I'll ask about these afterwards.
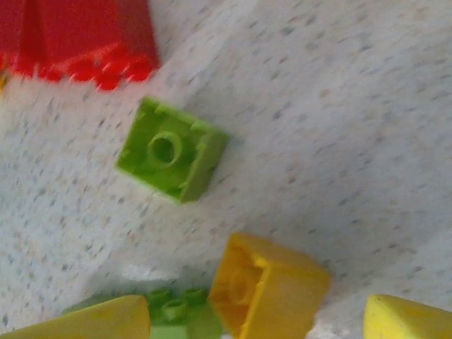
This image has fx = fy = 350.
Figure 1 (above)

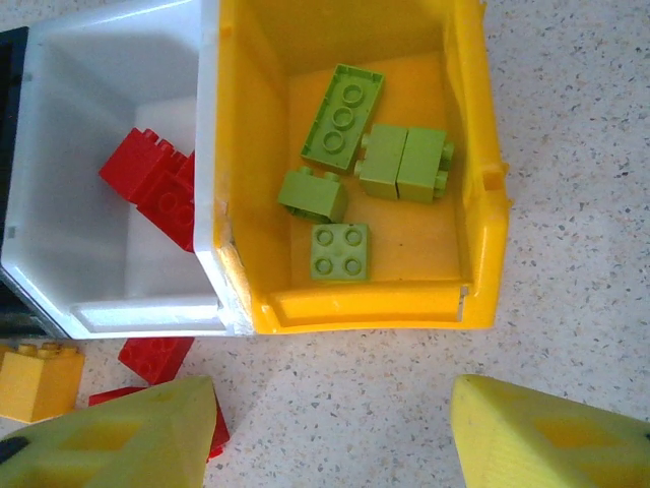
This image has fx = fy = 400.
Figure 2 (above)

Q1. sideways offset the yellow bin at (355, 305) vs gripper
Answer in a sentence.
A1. The side offset from the fingertips to the yellow bin at (355, 305) works out to 1.2 cm right.

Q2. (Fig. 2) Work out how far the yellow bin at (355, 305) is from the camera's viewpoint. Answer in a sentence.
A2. By my estimate, the yellow bin at (355, 305) is 19.3 cm from the camera.

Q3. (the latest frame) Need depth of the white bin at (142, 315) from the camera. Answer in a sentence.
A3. The white bin at (142, 315) appears at a camera distance of 22.2 cm.

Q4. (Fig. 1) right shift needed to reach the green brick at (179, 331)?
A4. No.

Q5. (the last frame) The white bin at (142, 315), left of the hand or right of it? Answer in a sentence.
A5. With the gripper as reference, the white bin at (142, 315) sits to the left.

